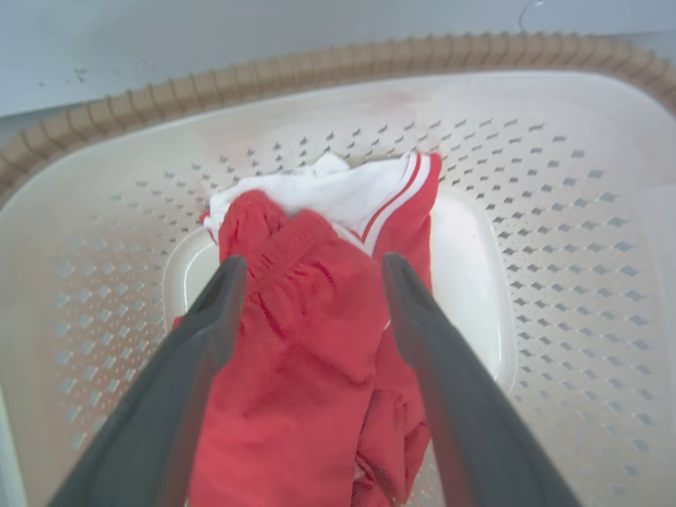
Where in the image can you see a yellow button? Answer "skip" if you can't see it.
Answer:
skip
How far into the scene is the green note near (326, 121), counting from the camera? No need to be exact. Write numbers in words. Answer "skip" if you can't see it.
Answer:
skip
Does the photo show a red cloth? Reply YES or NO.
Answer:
YES
